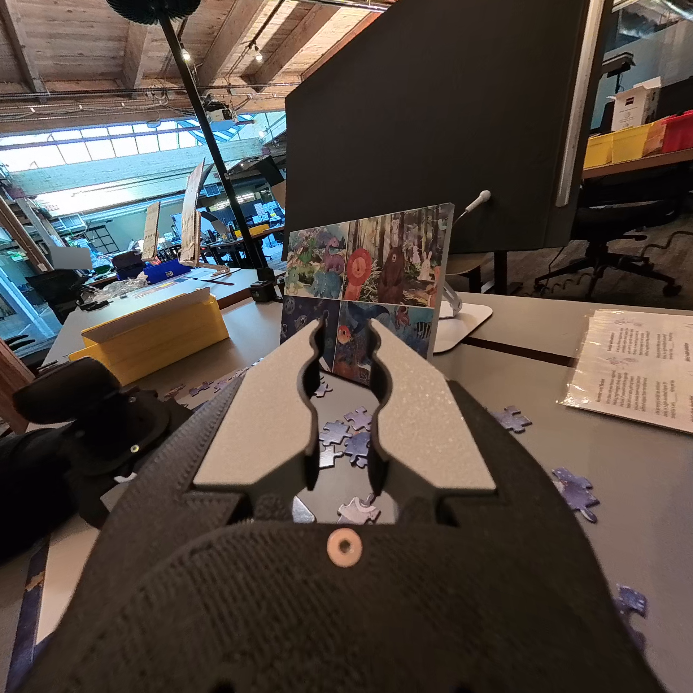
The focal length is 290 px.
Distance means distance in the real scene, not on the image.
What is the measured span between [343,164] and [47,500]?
1.783ft

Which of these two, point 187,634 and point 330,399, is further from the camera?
point 330,399

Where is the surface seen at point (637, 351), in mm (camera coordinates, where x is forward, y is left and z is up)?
(322, -323, -6)

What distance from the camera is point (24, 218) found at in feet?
16.293

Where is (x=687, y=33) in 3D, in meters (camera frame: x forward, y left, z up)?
(3.408, -4.000, 3.665)

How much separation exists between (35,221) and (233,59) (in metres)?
4.347

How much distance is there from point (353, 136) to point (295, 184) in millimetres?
149

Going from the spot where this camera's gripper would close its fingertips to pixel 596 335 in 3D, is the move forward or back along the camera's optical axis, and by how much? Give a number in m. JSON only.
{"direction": "forward", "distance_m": 0.211}

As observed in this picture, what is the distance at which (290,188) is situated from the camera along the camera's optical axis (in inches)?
21.20

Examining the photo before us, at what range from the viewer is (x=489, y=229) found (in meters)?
0.303

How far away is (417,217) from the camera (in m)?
0.331

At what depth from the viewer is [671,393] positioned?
266 millimetres

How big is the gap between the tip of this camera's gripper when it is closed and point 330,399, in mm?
253

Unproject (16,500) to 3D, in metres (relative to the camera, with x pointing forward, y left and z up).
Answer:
(0.283, 0.321, -0.150)

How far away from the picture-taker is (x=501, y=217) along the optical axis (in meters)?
0.294

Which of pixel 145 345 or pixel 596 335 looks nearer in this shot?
pixel 596 335

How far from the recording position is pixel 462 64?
30.1 cm

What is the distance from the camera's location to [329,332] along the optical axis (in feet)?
1.456

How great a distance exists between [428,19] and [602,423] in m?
0.456

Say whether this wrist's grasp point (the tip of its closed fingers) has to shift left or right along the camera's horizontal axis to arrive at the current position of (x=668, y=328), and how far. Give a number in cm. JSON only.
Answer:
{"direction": "right", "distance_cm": 38.0}

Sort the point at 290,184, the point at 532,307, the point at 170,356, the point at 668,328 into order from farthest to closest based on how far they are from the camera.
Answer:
the point at 170,356
the point at 290,184
the point at 532,307
the point at 668,328

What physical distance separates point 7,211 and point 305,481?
23.663 feet

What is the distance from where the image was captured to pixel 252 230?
4.068 metres

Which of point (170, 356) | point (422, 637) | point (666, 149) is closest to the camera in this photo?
point (422, 637)

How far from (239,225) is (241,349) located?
137.7cm

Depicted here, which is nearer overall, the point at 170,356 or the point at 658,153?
the point at 170,356

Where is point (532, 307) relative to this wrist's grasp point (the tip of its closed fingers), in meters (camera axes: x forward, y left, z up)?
(0.317, -0.300, 0.049)
